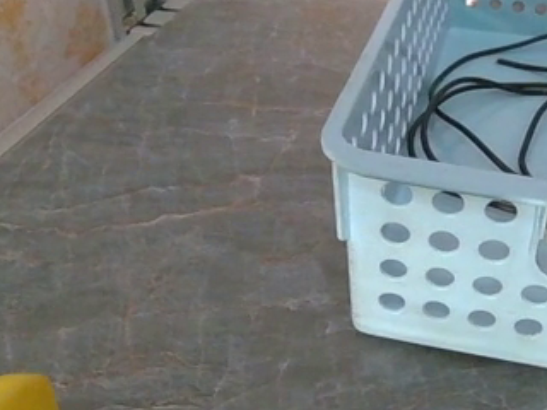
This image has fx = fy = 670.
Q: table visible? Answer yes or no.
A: yes
